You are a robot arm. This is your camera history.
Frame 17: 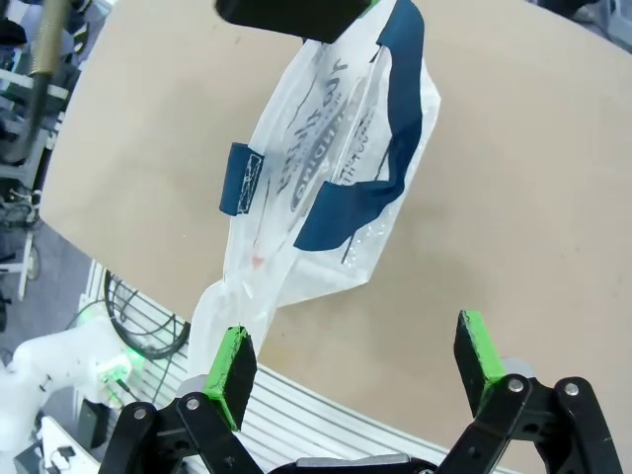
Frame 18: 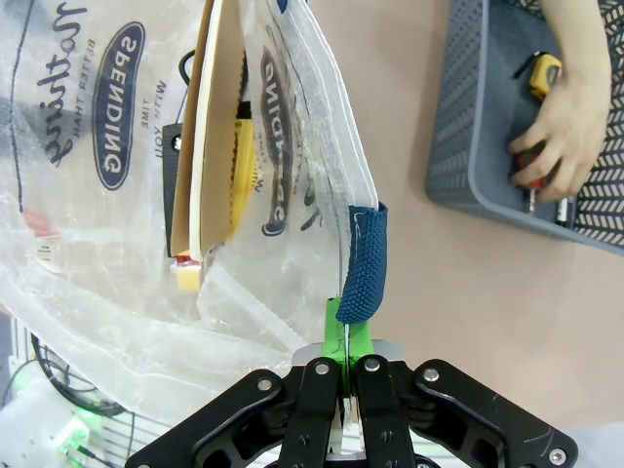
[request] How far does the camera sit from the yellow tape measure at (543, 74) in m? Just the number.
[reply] 0.317
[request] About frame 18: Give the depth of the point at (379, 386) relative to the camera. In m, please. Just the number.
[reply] 0.091
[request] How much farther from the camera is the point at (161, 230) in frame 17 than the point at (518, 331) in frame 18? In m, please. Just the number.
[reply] 0.135
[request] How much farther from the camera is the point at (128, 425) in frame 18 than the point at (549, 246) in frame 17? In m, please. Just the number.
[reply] 0.144
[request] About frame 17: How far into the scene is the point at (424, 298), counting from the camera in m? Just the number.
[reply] 0.403
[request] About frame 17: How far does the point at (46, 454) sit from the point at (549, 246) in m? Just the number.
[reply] 1.358
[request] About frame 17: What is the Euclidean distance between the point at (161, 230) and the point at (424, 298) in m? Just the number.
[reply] 0.381
